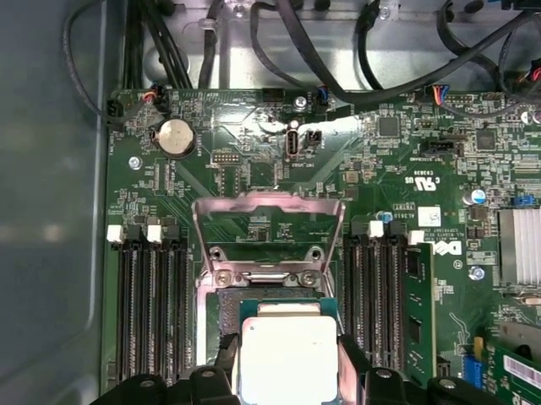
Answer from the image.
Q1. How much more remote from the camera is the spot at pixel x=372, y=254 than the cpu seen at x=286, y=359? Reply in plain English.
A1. That's about 4.0 cm.

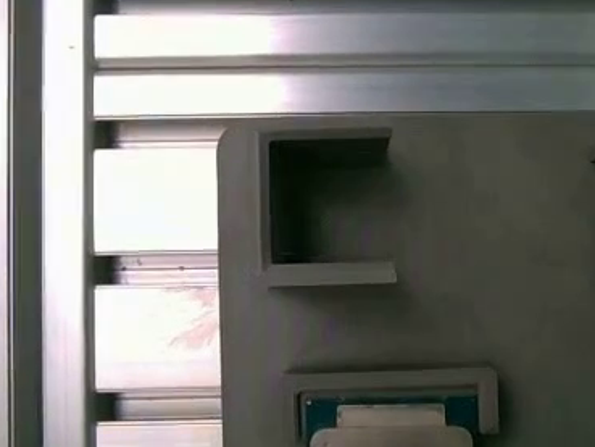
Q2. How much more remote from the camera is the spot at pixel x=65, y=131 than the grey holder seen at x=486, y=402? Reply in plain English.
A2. That's about 3.4 cm.

